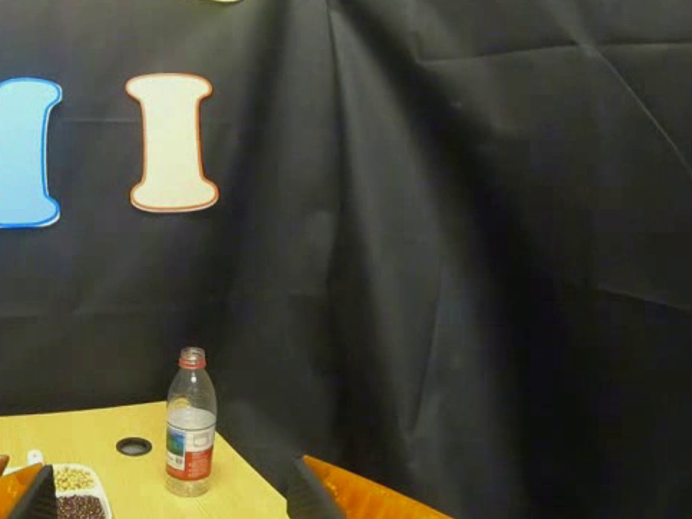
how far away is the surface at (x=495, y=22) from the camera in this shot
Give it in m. Close to 0.669 m.
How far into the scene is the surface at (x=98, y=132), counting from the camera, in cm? Its depth is about 70.9 cm.
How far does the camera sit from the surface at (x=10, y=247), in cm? The camera is 61.8 cm from the surface at (x=10, y=247).
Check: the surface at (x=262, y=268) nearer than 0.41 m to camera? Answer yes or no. no
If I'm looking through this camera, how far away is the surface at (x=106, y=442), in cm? 56.7 cm.
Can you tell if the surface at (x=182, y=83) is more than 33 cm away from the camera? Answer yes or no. yes
